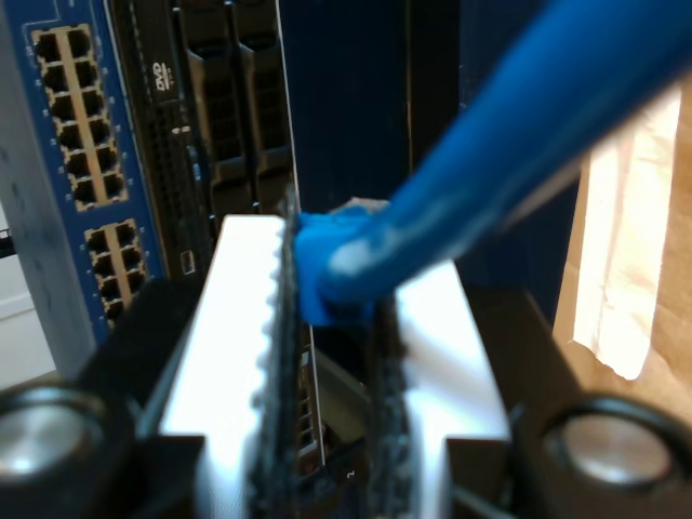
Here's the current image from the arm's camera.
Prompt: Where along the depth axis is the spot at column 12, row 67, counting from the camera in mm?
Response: Around 282 mm.

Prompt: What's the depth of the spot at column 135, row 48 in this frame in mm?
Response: Around 293 mm.

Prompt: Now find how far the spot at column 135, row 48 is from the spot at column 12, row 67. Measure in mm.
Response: Around 52 mm.

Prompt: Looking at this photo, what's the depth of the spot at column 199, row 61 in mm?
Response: Around 308 mm.

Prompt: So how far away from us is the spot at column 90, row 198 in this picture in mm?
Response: Around 307 mm.

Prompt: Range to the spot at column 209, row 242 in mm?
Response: Around 341 mm.

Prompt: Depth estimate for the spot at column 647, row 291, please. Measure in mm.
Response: Around 307 mm.

